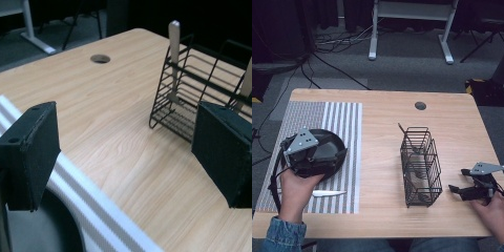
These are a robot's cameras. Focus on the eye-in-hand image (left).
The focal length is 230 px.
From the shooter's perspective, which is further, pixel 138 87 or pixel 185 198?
pixel 138 87

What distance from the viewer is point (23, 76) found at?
0.471m

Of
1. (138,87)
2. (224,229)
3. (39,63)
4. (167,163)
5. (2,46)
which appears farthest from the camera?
(2,46)

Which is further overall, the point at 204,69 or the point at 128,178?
the point at 204,69

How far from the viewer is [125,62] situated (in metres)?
0.557

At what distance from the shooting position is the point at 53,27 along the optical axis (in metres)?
2.314

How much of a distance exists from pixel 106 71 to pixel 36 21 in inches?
85.18

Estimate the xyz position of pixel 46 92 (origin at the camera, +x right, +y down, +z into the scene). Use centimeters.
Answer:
(-15.5, -6.5, 43.7)

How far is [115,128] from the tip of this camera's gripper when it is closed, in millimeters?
276

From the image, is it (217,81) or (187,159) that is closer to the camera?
(187,159)

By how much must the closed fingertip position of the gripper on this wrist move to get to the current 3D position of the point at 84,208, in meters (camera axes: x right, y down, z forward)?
(-0.049, 0.105, 0.167)

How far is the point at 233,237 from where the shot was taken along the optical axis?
271 mm

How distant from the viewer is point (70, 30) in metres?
1.919

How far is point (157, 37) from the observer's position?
0.693 meters

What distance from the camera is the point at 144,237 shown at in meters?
0.258

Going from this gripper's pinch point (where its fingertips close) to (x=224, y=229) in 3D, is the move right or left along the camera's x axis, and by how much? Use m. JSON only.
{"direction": "right", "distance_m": 0.118}

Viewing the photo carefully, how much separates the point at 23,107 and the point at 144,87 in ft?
0.797

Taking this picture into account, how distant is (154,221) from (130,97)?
25.0cm

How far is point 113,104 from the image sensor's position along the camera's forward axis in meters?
0.432

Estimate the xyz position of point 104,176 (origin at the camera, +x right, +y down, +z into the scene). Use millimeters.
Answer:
(-30, 70, 312)

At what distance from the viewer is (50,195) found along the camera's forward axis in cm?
25.5

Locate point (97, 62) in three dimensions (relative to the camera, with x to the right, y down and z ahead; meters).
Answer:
(-0.070, -0.153, 0.546)

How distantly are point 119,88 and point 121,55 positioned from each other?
0.156m

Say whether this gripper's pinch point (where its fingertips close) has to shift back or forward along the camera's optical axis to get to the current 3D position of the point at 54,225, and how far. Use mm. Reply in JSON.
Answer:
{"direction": "forward", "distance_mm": 138}

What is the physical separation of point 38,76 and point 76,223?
1.143 ft

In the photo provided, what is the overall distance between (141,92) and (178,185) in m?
0.218

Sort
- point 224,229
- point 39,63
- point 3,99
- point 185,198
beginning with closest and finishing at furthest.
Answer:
point 224,229, point 185,198, point 3,99, point 39,63
